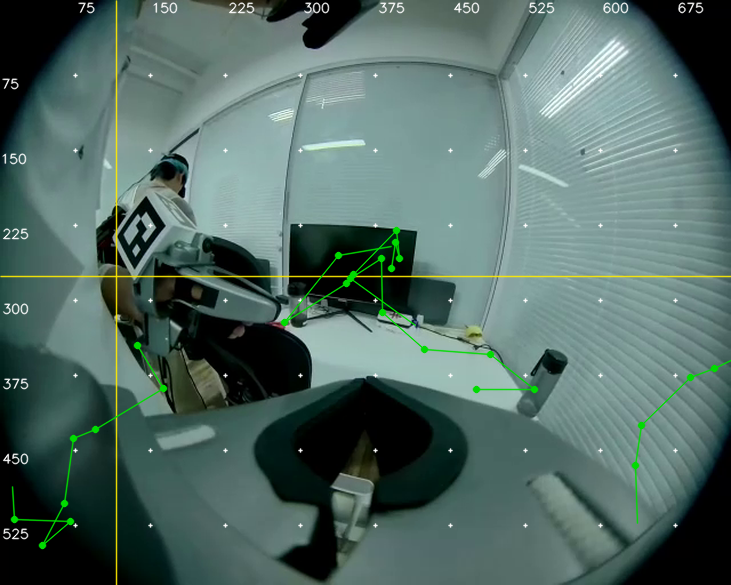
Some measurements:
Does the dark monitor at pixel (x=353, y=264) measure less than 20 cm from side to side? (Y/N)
N
